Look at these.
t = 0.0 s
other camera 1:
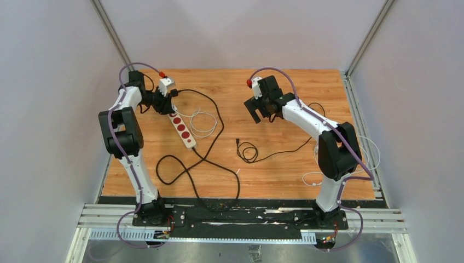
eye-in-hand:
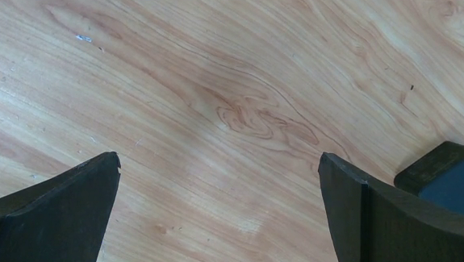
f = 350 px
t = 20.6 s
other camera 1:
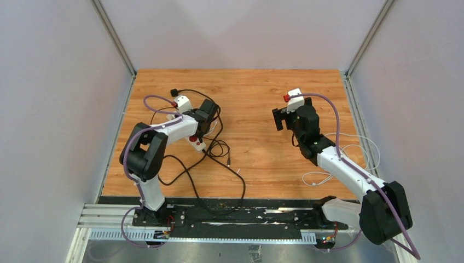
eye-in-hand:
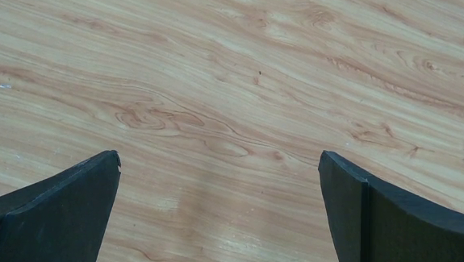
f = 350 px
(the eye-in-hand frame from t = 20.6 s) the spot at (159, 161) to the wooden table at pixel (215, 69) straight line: 11.4 cm
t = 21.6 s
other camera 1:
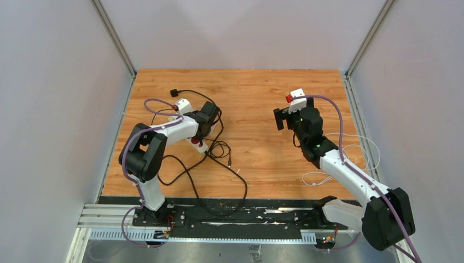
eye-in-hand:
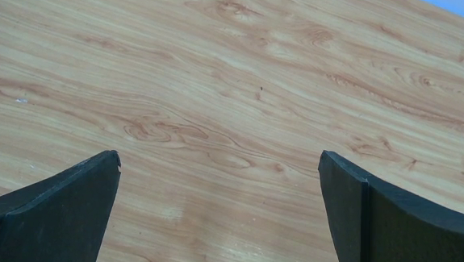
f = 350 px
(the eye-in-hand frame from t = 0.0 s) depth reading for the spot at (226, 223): 26.7 cm
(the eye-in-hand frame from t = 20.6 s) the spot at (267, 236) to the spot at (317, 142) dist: 11.1 cm
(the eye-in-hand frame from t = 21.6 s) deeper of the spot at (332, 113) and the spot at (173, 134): the spot at (332, 113)
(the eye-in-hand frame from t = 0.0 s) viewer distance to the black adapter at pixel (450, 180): 26.1 cm
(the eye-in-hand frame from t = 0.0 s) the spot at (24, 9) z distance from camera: 20.6 cm
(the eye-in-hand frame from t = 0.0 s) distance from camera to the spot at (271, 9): 23.5 cm
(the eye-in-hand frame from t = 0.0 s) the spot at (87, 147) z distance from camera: 23.3 cm
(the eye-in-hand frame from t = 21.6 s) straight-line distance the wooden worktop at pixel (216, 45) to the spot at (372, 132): 21.0 cm
